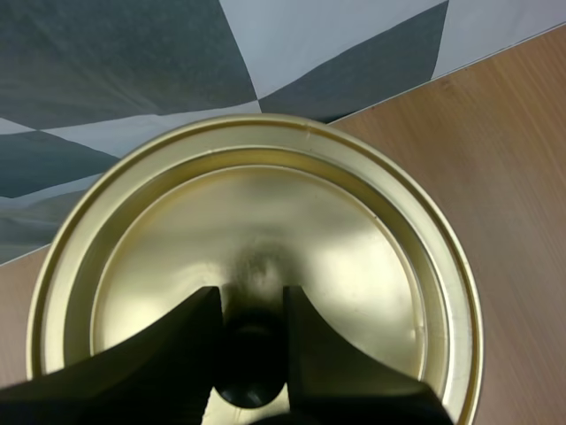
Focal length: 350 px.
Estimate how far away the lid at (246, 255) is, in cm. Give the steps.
True size ≈ 16.8 cm
Edge pixels: (56, 235), (472, 280)
Size in the image = √((472 − 56)² + (280 − 235)²) = 418 px
Distance from the camera = focal length × true size / size in the image = 350 × 16.8 / 418 = 14.1 cm
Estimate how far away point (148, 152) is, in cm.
14.7
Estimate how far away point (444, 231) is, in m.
0.139
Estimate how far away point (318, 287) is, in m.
0.148
